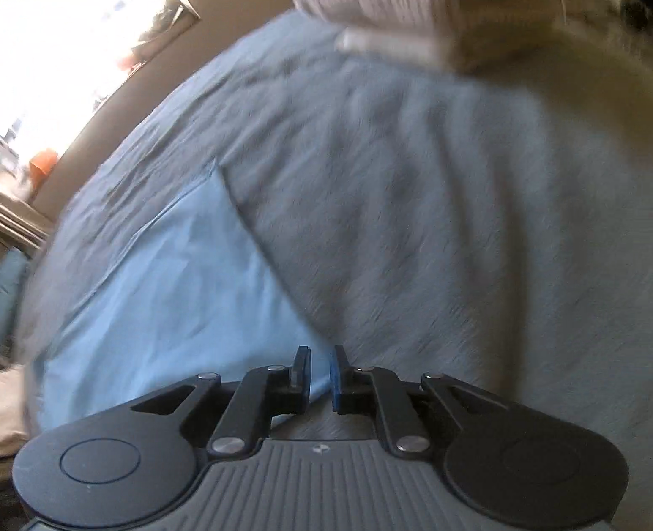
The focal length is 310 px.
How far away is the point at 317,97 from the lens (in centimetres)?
32.4

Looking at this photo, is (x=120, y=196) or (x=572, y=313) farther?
(x=120, y=196)

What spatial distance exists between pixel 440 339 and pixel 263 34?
33.47 inches

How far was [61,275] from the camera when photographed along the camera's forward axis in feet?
1.670

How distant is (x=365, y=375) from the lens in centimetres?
9.5

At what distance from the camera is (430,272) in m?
0.169

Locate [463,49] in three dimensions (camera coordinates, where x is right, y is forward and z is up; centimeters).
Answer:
(12.5, 21.7, 19.8)

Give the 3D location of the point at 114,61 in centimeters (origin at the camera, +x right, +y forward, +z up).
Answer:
(-126.6, 128.2, 125.5)

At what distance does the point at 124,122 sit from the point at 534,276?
5.800 ft

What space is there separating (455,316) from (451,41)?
238 millimetres

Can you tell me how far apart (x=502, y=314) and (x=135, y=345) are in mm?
303

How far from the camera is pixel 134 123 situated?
1284 millimetres

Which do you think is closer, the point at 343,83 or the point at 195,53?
the point at 343,83

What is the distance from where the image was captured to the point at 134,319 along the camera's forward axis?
27.8 centimetres

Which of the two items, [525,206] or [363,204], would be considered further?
[363,204]

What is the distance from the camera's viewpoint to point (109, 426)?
52 mm

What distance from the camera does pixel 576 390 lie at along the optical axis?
105 millimetres

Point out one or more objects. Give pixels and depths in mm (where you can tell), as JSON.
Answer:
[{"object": "grey cover", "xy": [450, 242], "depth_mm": 172}, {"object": "bright window", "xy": [49, 52]}]
